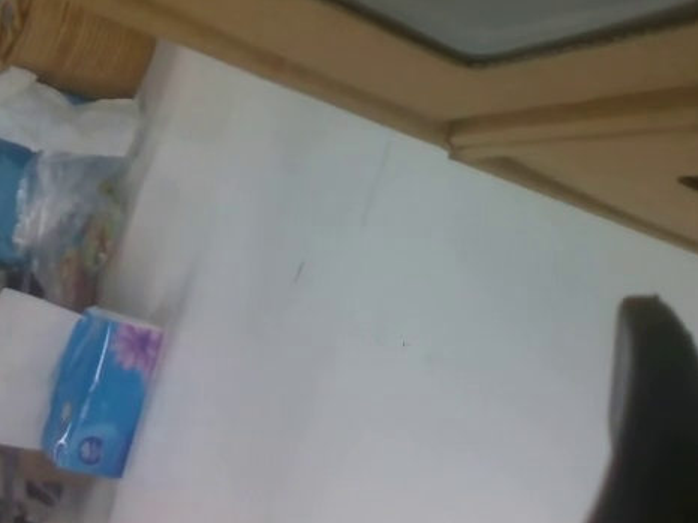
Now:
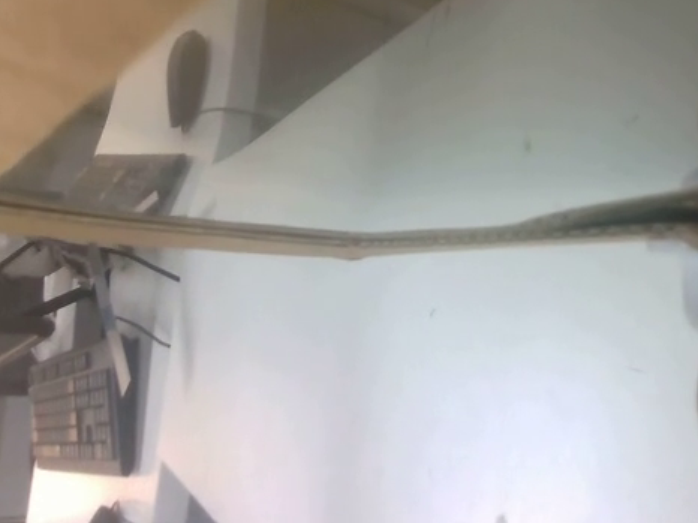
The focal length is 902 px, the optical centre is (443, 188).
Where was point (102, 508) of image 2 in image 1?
out of view
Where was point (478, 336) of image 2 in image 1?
out of view
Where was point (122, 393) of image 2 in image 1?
out of view
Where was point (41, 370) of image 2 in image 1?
out of view
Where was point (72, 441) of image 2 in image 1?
out of view
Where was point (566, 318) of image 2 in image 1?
out of view
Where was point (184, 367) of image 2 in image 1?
out of view
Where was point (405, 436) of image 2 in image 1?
out of view
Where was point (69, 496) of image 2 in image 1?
out of view
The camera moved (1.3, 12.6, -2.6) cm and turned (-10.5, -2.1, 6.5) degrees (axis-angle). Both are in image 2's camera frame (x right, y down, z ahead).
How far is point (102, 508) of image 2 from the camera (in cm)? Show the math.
Same point in image 1: out of view, so can't triangulate
Depth by eye ≈ 103.4 cm
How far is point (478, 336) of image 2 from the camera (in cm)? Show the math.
Same point in image 1: out of view, so can't triangulate
Depth by eye ≈ 47.0 cm
